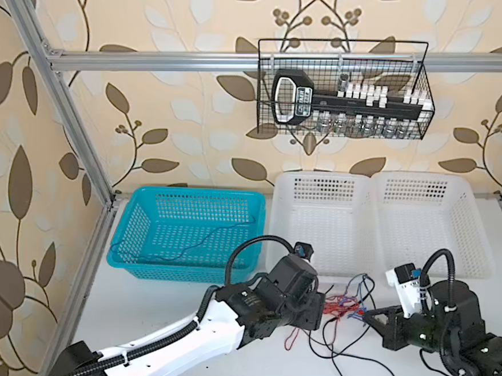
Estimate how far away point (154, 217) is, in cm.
114.7
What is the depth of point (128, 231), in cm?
104.3
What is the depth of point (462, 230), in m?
1.083
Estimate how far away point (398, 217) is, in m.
1.171
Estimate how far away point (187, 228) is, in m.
1.147
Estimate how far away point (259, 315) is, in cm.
57.5
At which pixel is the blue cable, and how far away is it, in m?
(215, 233), 1.143 m
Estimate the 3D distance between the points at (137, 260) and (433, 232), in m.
0.785
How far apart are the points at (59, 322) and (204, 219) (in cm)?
43.7
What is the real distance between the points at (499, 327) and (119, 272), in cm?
89.5
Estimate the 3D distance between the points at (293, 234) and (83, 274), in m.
0.570
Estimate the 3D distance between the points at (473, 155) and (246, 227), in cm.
64.6
